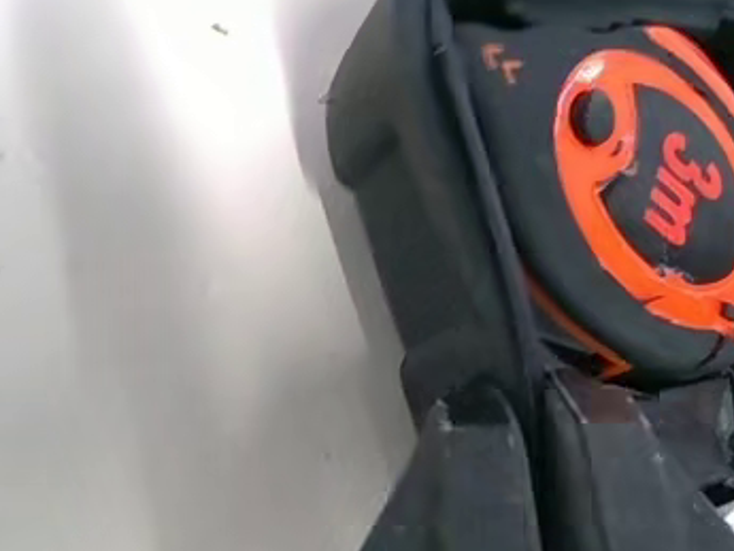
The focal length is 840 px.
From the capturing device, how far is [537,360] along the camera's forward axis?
95 mm

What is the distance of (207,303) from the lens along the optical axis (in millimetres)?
119

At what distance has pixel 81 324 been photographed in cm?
11.1

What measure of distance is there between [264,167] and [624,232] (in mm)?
54

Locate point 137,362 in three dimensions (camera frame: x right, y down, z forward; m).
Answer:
(-0.030, 0.011, 0.112)

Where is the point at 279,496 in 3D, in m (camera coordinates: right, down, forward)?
(-0.012, 0.030, 0.112)

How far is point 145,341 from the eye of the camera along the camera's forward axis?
0.11 meters

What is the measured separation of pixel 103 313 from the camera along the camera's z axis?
0.11 metres

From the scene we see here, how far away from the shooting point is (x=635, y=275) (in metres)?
0.11

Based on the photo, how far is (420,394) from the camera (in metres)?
0.12

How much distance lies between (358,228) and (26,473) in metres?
0.06

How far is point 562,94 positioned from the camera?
117 mm

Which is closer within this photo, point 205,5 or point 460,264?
point 460,264

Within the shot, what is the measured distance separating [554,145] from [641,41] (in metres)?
0.03

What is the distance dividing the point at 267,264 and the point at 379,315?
19 millimetres

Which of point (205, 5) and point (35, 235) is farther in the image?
point (205, 5)

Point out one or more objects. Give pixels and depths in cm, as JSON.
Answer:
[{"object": "round orange-and-black tape measure", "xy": [658, 196], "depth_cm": 11.7}]
